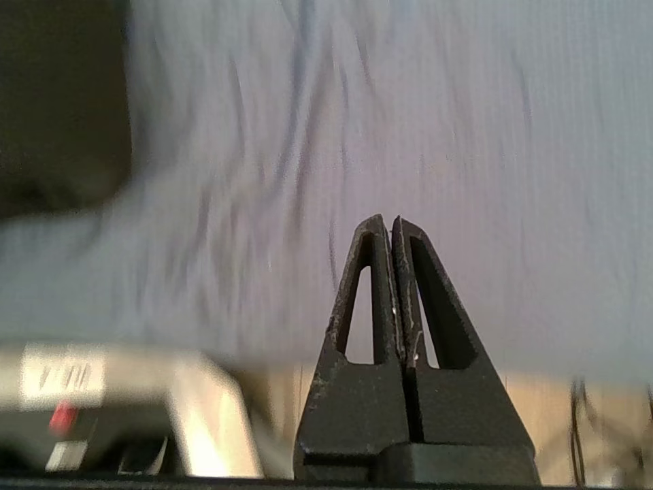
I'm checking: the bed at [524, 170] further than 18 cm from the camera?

Yes

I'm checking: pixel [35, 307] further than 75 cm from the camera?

No

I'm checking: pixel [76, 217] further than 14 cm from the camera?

Yes

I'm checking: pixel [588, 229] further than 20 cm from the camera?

Yes

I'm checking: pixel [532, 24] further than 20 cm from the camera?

Yes

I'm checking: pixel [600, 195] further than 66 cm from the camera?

No

